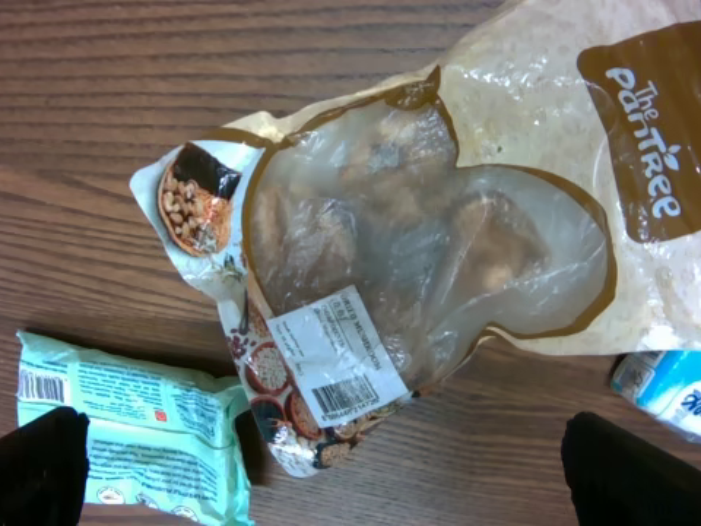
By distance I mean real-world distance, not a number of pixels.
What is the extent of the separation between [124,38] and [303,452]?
0.194 m

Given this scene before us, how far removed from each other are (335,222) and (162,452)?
0.128 metres

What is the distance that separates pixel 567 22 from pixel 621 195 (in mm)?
62

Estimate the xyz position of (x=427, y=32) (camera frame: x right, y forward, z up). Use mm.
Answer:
(31, 194, 94)

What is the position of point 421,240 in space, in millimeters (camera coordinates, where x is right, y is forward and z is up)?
(27, 180, 9)

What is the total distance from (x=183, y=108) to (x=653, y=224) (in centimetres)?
19.0

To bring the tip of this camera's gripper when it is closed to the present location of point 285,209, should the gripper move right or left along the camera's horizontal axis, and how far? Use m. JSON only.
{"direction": "left", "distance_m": 0.022}

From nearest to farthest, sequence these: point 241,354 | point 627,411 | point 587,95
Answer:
point 587,95 → point 241,354 → point 627,411

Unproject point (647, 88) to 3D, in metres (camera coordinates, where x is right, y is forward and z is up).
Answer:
(0.101, 0.163, 0.060)

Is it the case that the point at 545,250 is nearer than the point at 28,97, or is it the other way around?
the point at 545,250

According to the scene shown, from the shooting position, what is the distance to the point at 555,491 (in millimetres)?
219

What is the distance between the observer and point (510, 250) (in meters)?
0.174

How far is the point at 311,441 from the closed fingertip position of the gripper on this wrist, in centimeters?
10.7

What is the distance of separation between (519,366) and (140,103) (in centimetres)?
20.5

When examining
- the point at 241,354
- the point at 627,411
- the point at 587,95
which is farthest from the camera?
the point at 627,411

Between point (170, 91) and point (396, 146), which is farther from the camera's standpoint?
point (170, 91)

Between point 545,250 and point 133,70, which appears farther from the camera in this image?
point 133,70

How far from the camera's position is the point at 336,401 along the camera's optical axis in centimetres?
18.2

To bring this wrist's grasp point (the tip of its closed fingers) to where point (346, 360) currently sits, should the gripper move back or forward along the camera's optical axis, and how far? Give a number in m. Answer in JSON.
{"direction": "forward", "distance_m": 0.081}

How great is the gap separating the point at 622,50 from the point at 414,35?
7.7 cm

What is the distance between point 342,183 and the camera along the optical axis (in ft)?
0.596

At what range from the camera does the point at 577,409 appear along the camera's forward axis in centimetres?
21.3

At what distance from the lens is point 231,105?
0.671ft

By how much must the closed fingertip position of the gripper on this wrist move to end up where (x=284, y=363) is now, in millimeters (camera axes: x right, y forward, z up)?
(-23, 92, -5)

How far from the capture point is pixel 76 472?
89 mm

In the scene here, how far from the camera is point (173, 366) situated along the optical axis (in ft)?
0.737

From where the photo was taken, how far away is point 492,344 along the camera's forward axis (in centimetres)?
21.1
